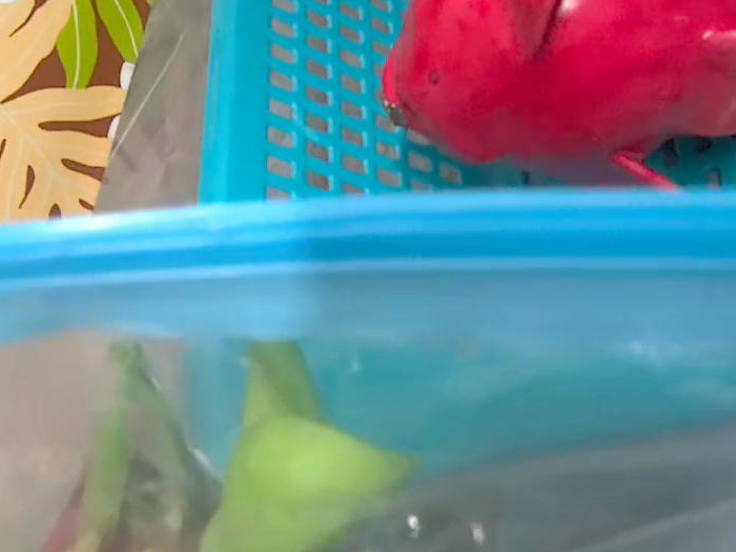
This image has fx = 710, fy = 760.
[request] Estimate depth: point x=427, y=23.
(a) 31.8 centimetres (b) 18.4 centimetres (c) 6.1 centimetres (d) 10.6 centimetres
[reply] b
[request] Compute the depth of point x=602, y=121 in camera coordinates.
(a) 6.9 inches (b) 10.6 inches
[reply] a
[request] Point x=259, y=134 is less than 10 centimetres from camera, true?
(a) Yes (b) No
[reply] b
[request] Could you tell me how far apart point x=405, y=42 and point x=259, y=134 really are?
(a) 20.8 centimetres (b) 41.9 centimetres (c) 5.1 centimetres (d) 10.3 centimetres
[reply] c
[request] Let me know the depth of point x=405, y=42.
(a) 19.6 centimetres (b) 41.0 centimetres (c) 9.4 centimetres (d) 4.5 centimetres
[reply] a
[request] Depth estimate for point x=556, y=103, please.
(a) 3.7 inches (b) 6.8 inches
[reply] b
